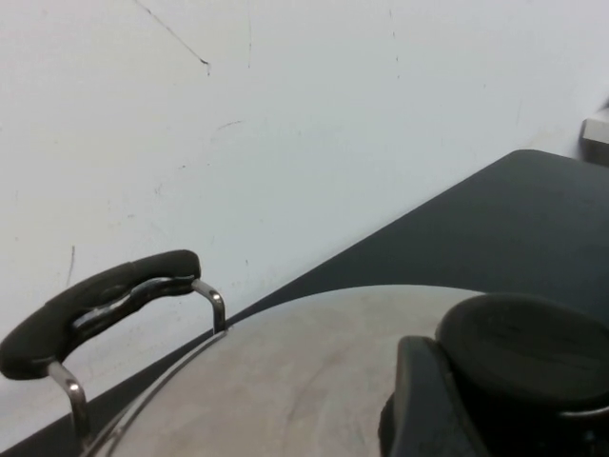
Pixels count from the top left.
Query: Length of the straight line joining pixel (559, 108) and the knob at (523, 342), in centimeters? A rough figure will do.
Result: 79 centimeters.
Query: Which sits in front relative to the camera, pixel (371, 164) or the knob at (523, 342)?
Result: The knob at (523, 342).
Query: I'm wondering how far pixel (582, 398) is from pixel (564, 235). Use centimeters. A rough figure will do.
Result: 53 centimeters.
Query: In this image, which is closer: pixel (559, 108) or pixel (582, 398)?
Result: Pixel (582, 398).
